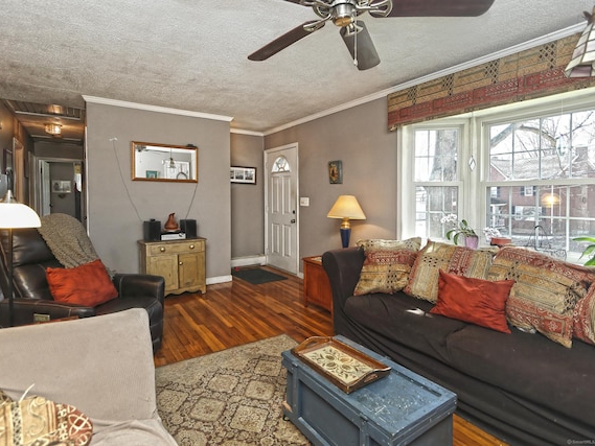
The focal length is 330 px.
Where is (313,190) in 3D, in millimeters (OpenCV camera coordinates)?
(221, -469, 4716)

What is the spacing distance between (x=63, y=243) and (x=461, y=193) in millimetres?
3595

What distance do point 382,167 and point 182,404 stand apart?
292 cm

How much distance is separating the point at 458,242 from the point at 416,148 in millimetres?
1077

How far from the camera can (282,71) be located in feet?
9.96

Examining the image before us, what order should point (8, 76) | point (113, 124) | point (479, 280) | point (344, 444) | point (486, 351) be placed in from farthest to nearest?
1. point (113, 124)
2. point (8, 76)
3. point (479, 280)
4. point (486, 351)
5. point (344, 444)

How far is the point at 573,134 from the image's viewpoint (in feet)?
8.52

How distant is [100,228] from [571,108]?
188 inches

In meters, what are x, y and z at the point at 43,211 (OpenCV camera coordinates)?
(-5.24, -0.24, 6.56)

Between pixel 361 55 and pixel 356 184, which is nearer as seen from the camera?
pixel 361 55

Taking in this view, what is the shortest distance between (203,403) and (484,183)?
117 inches

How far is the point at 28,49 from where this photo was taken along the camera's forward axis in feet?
8.27

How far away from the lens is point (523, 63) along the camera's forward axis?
98.7 inches

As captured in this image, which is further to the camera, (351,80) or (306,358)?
(351,80)

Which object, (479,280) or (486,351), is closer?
(486,351)

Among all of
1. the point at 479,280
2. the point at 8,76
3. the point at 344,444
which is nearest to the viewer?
the point at 344,444

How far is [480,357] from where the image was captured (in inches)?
69.0

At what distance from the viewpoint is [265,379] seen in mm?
2188

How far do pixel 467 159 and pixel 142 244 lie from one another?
3705mm

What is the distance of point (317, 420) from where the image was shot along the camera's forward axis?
1.61 meters

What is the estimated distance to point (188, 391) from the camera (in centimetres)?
205

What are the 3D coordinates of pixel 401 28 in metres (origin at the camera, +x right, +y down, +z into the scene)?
(0.72, -1.36, 2.31)

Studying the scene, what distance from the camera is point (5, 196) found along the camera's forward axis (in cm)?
176
